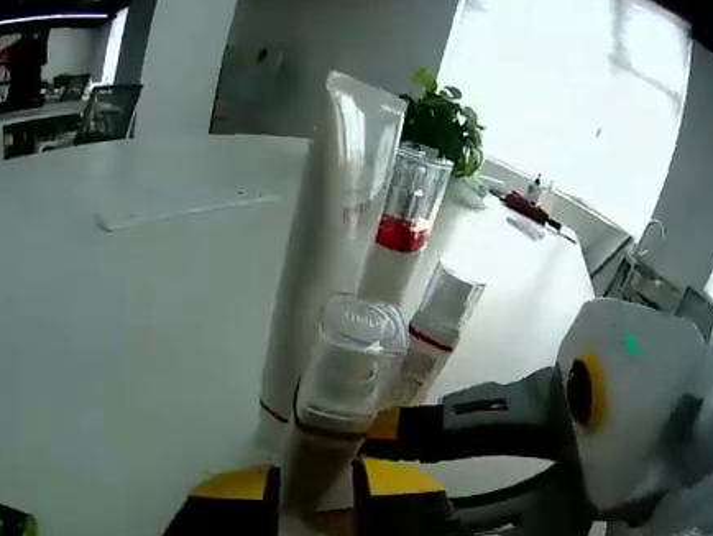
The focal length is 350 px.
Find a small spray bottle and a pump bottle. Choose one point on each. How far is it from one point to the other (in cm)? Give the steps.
Small spray bottle: at (439, 328), depth ≈ 16.7 cm
Pump bottle: at (340, 400), depth ≈ 11.4 cm
Offset across the image ≈ 5.7 cm
Depth offset = 16.7 − 11.4 = 5.3 cm
Straight-line distance = √(offset across the image² + depth offset²) = √(5.7² + 5.3²) = 7.8 cm
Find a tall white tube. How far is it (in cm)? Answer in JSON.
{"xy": [322, 245], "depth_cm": 11.7}
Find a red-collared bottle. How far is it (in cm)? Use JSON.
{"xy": [396, 221], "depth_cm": 16.6}
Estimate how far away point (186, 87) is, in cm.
223.8
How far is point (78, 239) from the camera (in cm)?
32.6
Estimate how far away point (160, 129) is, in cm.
229.8
